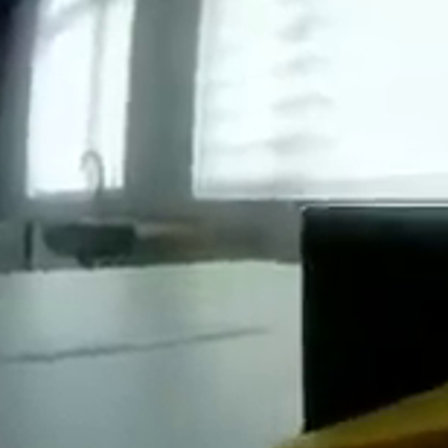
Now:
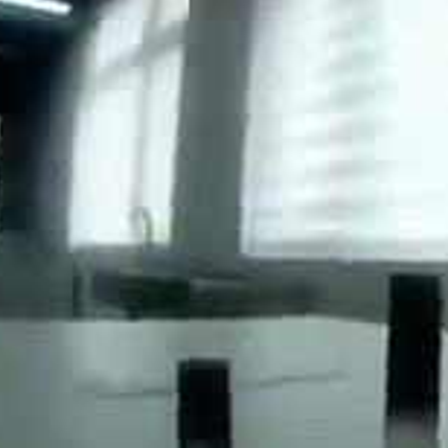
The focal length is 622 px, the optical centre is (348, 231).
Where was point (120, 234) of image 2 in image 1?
[74, 180]
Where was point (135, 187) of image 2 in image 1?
[90, 132]
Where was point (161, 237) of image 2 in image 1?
[113, 182]
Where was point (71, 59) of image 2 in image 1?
[26, 5]
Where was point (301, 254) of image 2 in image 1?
[254, 195]
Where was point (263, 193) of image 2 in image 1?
[215, 133]
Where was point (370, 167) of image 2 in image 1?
[328, 102]
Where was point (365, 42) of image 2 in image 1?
out of view
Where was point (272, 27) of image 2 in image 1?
out of view
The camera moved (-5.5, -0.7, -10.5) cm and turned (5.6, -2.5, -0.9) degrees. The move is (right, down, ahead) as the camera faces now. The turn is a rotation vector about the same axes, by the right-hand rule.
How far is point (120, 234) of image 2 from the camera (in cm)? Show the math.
Match in image 1: (74, 180)
Lens distortion: too large to triangulate
Estimated depth ≈ 338.1 cm
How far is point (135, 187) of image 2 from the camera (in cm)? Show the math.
Match in image 1: (90, 132)
Lens distortion: too large to triangulate
Estimated depth ≈ 327.9 cm
